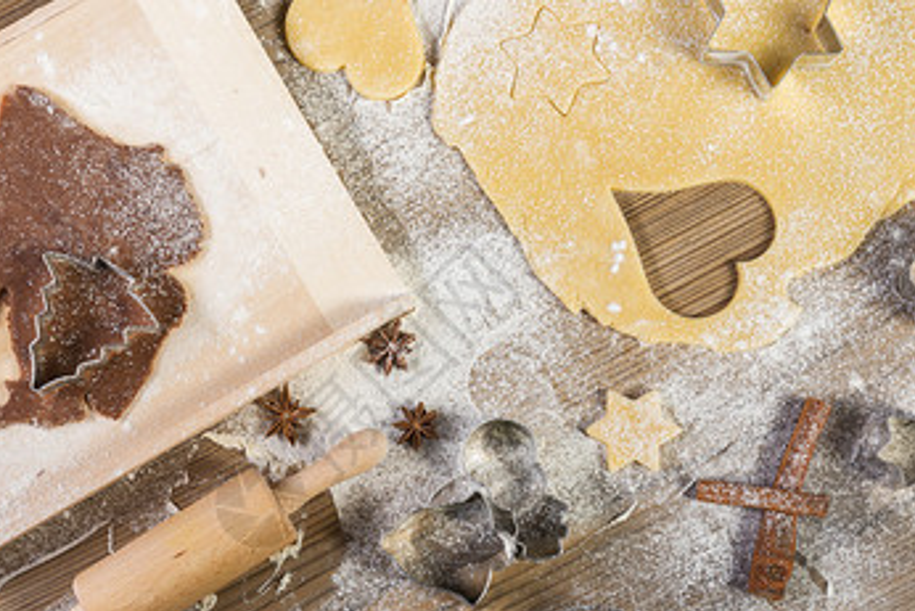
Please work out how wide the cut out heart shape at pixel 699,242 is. 2.9 inches.
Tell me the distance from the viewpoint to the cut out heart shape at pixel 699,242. 25.0 inches.
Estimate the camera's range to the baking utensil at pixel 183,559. 22.7 inches.
